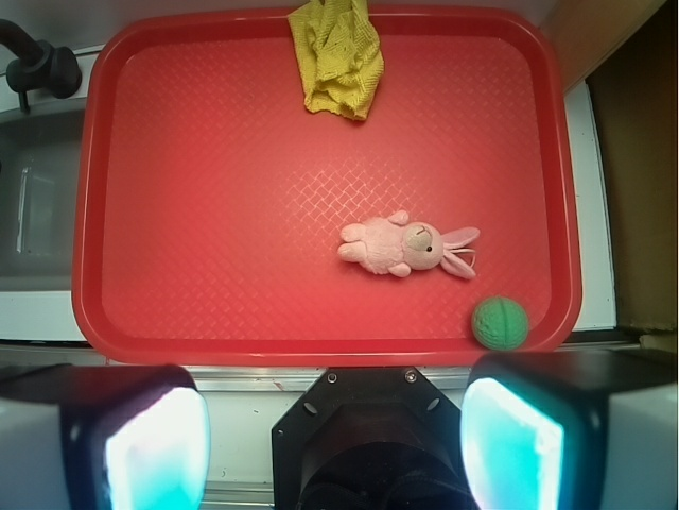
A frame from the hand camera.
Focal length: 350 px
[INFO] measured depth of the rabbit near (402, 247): 26 cm
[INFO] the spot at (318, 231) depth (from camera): 29 cm
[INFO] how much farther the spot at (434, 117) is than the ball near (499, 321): 4 cm
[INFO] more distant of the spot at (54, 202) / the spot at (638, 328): the spot at (54, 202)
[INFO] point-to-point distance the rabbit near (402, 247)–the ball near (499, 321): 9 cm
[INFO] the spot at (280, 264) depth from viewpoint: 29 cm
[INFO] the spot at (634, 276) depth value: 26 cm
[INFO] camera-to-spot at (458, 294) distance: 28 cm
